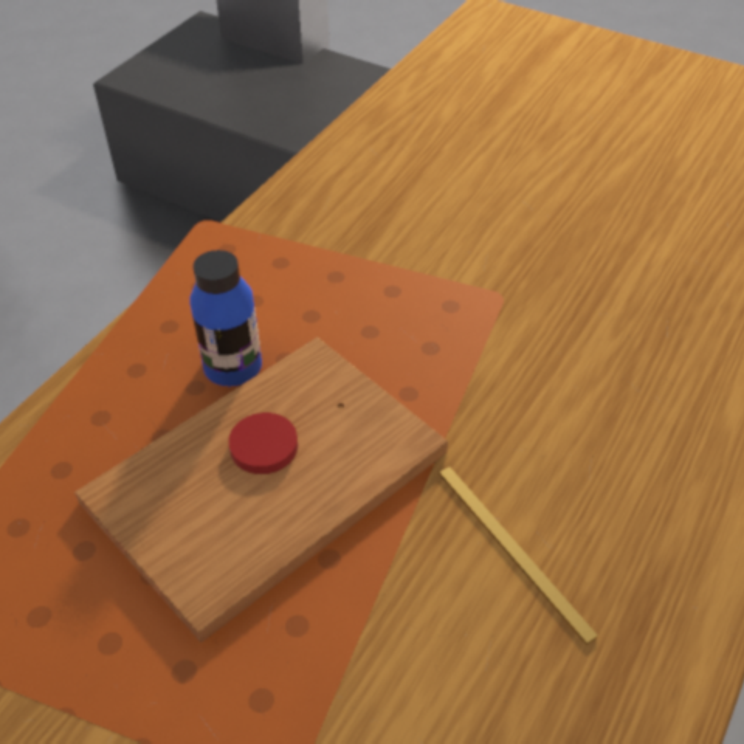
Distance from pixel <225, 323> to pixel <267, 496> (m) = 0.123
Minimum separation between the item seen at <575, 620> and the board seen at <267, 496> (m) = 0.010
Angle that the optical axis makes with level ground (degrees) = 47
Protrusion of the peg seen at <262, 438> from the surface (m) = 0.009
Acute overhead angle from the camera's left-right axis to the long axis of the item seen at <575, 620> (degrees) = 57
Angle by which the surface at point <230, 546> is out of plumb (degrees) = 90
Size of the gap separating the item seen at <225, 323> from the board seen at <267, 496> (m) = 0.009
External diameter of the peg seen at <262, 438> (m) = 0.046
